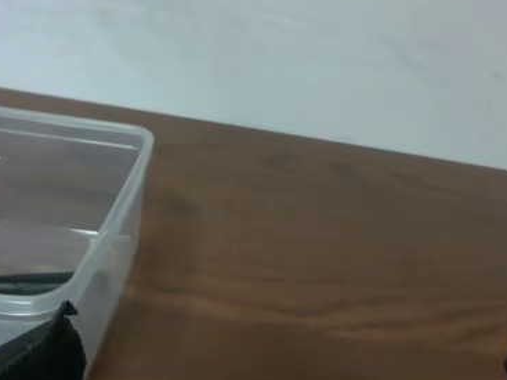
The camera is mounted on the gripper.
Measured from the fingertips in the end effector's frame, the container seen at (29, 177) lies 8.1 inches to the left, 2.5 inches down and 9.8 inches forward.
